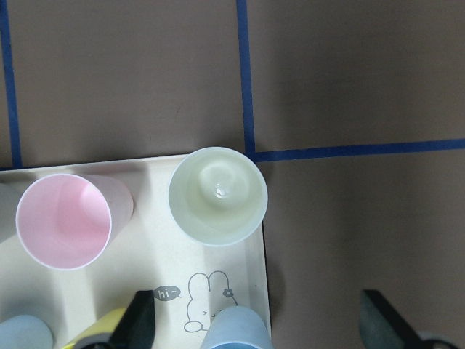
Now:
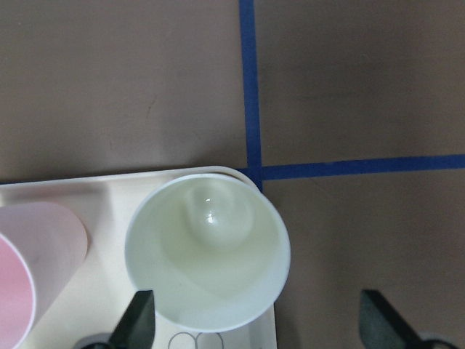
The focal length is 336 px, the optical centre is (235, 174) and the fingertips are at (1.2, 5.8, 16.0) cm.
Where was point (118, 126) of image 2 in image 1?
[155, 124]
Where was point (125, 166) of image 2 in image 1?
[159, 151]
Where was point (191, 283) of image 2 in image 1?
[205, 225]
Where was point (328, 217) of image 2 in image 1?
[304, 188]
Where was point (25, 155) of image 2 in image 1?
[91, 144]
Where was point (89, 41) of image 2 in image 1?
[136, 66]
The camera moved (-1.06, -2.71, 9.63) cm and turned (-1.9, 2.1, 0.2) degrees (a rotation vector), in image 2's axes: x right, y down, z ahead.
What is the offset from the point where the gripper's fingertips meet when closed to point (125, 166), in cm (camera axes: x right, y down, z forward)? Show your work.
Same point in image 1: (159, 151)
Lens distortion: small
Corrected for the turn = (159, 151) rotated by (1.9, -2.1, -0.2) degrees = (146, 140)
Disparity in y = 140 − 166 = -26 px
Pixels from centre = 140 − 174 = -34 px
Depth = (focal length × move down − pixels from centre × move ahead) ÷ disparity = (336 × (-2.71) − (-34) × 9.63) ÷ (-26) = (-910.56 − (-327.42)) ÷ (-26) = -583.14 ÷ (-26) = 22.4 cm
Right of the camera = (x − centre x) × depth ÷ focal length = (125 − 235) × 22.4 ÷ 336 = -7.3 cm
Down from the camera = (y − centre y) × depth ÷ focal length = (166 − 174) × 22.4 ÷ 336 = -0.5 cm
Offset = (right, down, depth) − fingertips = (-7.3, -0.5, 22.4) − (1.2, 5.8, 16.0) = (-8.5, -6.3, 6.4) cm
Between the fingers? no
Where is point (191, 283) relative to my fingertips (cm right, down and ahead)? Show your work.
Same point in image 1: (205, 225)
Lens distortion: small
Corrected for the turn = (205, 225) rotated by (1.9, -2.1, -0.2) degrees = (193, 214)
Disparity in y = 214 − 283 = -69 px
Pixels from centre = 214 − 174 = 40 px
Depth = (focal length × move down − pixels from centre × move ahead) ÷ disparity = (336 × (-2.71) − 40 × 9.63) ÷ (-69) = (-910.56 − 385.2) ÷ (-69) = -1295.76 ÷ (-69) = 18.8 cm
Right of the camera = (x − centre x) × depth ÷ focal length = (191 − 235) × 18.8 ÷ 336 = -2.5 cm
Down from the camera = (y − centre y) × depth ÷ focal length = (283 − 174) × 18.8 ÷ 336 = 6.1 cm
Offset = (right, down, depth) − fingertips = (-2.5, 6.1, 18.8) − (1.2, 5.8, 16.0) = (-3.7, 0.3, 2.8) cm
Between the fingers? no
